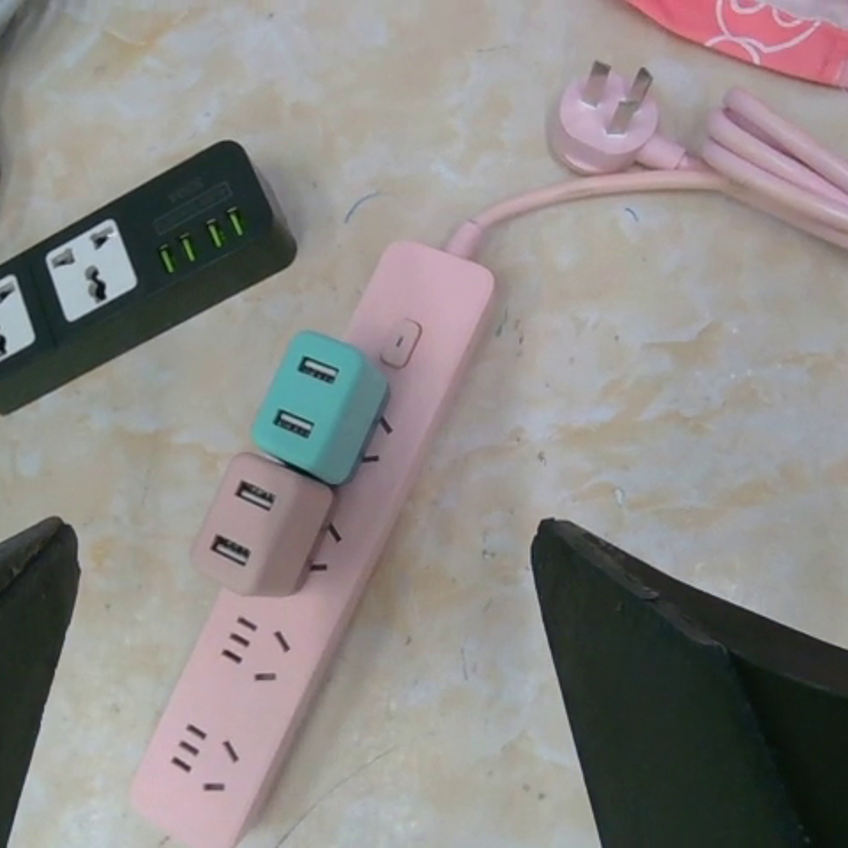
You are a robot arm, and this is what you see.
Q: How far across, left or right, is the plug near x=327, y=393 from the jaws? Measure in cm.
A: right 0.3 centimetres
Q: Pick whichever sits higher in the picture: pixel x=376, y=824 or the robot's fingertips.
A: the robot's fingertips
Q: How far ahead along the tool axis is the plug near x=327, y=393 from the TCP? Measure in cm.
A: 7.7 centimetres
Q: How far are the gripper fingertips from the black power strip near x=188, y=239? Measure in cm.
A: 19.0 centimetres
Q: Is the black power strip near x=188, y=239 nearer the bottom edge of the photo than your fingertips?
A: no
